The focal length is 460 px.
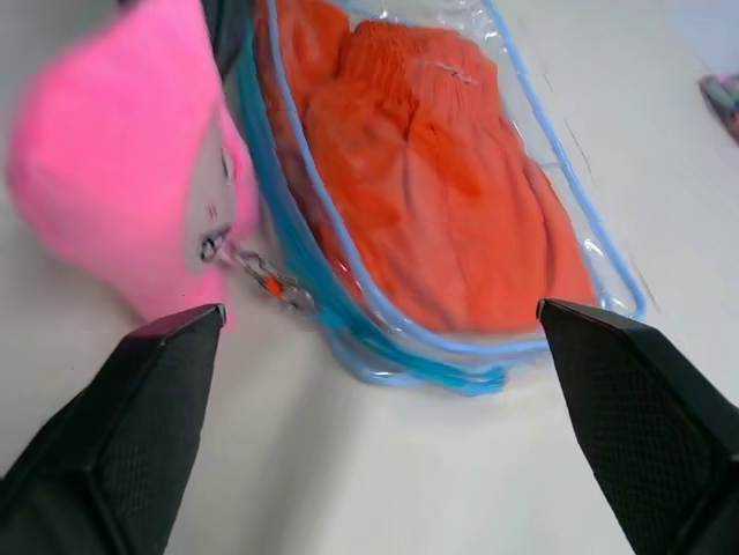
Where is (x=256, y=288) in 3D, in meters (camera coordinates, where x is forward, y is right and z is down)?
(0.174, -0.040, 0.004)

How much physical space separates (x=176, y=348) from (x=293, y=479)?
3.58 inches

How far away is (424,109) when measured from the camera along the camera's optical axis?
22.7 centimetres

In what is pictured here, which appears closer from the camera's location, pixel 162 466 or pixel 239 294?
pixel 162 466

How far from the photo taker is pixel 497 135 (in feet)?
0.832

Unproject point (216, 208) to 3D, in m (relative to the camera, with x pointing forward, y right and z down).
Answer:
(0.134, -0.043, -0.021)

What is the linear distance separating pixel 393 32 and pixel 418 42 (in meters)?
0.015

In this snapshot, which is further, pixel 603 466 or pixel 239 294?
pixel 239 294

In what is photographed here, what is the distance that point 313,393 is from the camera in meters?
0.164

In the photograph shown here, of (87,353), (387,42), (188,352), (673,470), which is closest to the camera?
(673,470)

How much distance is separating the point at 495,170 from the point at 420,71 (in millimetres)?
66

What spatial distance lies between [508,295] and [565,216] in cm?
8.2

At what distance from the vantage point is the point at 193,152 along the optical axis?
114mm

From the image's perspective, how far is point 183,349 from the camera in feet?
0.255

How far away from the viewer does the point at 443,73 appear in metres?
0.249

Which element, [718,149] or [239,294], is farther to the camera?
[718,149]

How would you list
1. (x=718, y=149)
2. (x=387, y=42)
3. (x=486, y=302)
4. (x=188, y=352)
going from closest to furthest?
(x=188, y=352)
(x=486, y=302)
(x=387, y=42)
(x=718, y=149)

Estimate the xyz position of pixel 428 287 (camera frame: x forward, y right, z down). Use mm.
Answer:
(180, 26, 3)

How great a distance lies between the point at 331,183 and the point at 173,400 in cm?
12.6

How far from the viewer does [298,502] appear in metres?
0.145

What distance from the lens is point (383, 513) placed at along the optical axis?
15.2cm

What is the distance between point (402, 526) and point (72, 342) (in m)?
0.122

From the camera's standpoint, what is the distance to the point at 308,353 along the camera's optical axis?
0.170 metres
